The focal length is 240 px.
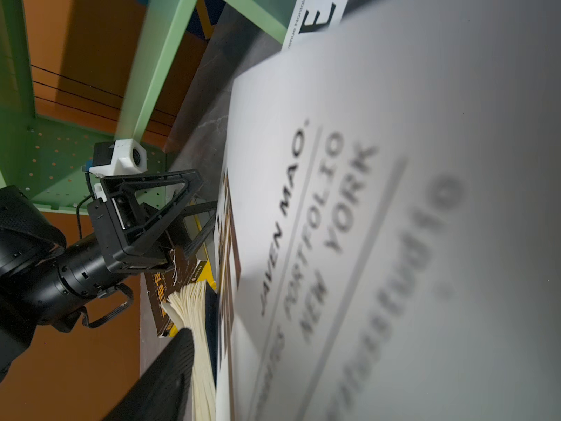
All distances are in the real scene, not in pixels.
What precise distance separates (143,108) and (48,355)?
2.158 feet

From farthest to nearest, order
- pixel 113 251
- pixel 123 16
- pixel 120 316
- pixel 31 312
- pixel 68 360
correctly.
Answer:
pixel 120 316 → pixel 68 360 → pixel 123 16 → pixel 31 312 → pixel 113 251

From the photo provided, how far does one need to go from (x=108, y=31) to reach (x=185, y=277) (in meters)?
0.461

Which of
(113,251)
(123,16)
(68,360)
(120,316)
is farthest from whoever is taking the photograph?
(120,316)

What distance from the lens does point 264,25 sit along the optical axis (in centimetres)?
20.0

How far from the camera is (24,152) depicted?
0.425 metres

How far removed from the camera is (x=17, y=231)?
0.184 metres

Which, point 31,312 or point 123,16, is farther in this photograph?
point 123,16

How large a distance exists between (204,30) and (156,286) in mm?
492

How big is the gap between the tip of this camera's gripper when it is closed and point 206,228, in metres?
0.213

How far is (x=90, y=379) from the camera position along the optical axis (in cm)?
56.1

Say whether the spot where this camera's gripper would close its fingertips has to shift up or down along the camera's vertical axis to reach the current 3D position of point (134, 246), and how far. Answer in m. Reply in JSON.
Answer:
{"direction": "up", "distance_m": 0.022}

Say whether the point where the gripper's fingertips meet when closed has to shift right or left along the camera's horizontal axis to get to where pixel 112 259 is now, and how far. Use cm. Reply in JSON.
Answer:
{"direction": "left", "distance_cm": 12.7}

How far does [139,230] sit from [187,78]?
0.478 meters

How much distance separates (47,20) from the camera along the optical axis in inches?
14.76

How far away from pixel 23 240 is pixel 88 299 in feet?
0.240

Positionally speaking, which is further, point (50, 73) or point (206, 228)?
point (50, 73)

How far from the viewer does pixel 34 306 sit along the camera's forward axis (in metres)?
0.197

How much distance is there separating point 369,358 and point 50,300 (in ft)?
0.887

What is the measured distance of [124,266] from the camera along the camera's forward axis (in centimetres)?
19.0

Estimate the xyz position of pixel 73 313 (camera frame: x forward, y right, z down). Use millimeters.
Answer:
(228, -214, 100)

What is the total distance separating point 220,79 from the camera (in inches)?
15.74

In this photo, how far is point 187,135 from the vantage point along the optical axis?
503 mm

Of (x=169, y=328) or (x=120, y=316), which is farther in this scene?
(x=120, y=316)

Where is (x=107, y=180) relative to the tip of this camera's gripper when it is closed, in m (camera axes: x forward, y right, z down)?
(0.087, -0.133, -0.071)

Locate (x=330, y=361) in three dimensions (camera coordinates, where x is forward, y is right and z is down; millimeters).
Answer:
(87, 17, 50)

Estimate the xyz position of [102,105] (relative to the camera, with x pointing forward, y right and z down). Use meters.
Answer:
(0.530, -0.433, -0.239)
